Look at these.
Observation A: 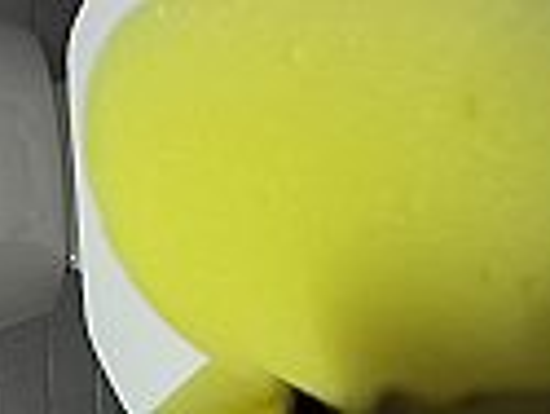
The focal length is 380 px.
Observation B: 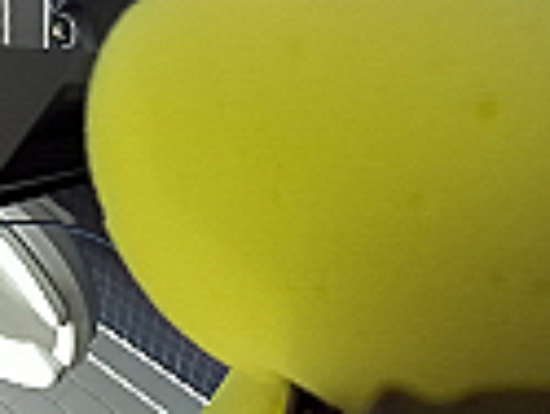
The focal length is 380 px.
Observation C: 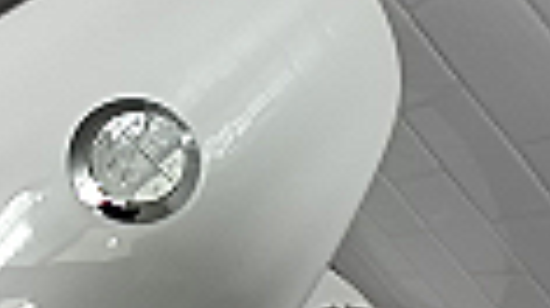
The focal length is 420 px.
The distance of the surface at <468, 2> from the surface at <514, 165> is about 0.151 m.
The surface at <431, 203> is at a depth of 0.466 m.
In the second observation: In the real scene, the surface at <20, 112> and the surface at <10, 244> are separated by 0.432 m, point to point.
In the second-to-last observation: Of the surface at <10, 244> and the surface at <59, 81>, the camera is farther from the surface at <10, 244>.
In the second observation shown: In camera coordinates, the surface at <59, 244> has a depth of 0.572 m.
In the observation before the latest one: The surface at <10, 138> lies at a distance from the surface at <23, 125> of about 0.011 m.
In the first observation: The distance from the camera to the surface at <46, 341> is 0.639 m.
